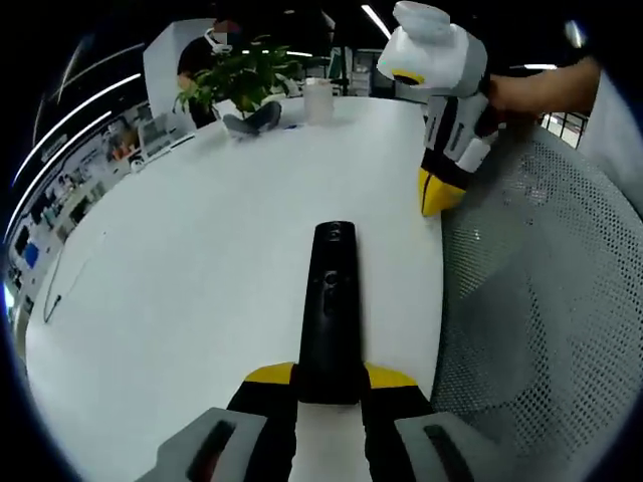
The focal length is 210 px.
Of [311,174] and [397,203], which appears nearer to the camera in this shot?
[397,203]

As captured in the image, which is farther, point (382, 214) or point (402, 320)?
point (382, 214)

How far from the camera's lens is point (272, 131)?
50.2 centimetres

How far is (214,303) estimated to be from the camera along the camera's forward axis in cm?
15.8

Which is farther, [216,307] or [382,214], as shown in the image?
[382,214]

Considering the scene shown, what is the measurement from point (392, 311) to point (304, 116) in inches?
28.09

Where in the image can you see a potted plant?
(241, 76)

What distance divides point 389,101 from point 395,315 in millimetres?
1295

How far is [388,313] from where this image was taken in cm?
14.8

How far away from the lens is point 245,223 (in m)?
0.226

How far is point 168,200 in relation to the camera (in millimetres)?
291

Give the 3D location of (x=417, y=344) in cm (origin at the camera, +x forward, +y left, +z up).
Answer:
(12.9, -5.8, -5.9)

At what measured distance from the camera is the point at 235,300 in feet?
0.524

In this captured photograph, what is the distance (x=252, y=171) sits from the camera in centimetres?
32.0

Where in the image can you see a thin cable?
(58, 298)

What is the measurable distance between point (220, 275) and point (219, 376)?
0.093 meters

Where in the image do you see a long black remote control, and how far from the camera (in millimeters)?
(331, 306), 128 millimeters

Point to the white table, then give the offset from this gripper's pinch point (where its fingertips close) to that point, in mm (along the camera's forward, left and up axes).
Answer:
[201, 261], offset (65, 132, 47)

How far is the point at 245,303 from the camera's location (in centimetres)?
15.8

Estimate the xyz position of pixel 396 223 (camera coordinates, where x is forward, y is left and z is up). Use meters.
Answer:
(0.214, -0.067, 0.037)

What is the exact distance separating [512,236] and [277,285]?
0.658 feet

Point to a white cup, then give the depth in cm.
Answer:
(317, 99), 44.7 cm
